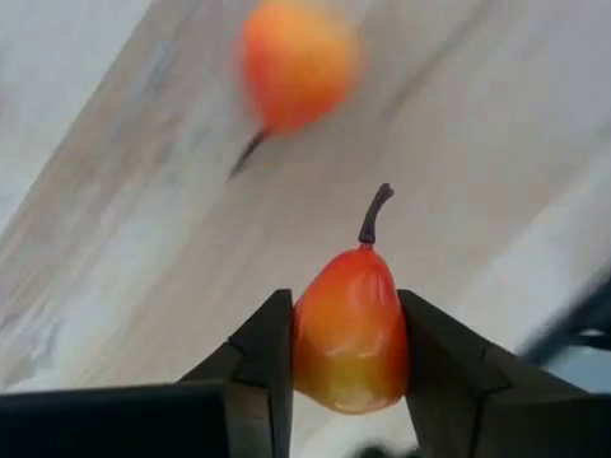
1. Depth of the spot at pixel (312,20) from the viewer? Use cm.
It's 9.6cm away.
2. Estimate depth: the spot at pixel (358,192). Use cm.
13.6cm from the camera.
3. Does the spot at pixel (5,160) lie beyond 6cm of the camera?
yes
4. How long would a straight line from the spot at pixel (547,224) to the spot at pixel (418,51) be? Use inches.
~3.1in
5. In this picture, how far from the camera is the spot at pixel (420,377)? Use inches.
It's about 3.3in away.
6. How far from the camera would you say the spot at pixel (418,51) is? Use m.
Maybe 0.122m.
